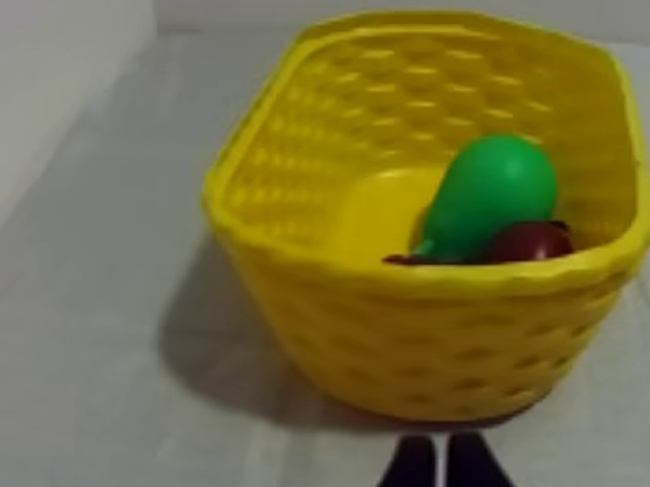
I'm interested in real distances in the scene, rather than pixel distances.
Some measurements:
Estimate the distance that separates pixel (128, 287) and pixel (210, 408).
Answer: approximately 10.9 cm
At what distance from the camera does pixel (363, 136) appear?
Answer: approximately 43.8 cm
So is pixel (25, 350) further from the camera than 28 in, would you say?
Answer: no
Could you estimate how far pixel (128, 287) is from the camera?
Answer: approximately 40.9 cm
